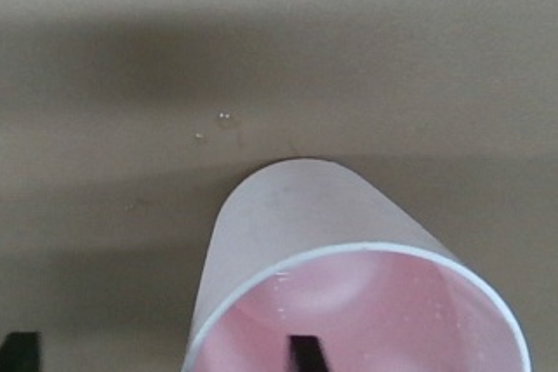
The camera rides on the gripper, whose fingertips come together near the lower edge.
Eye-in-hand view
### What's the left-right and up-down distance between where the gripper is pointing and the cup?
Shift 0.034 m to the right and 0.034 m up.

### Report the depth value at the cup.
The cup sits about 0.144 m away.

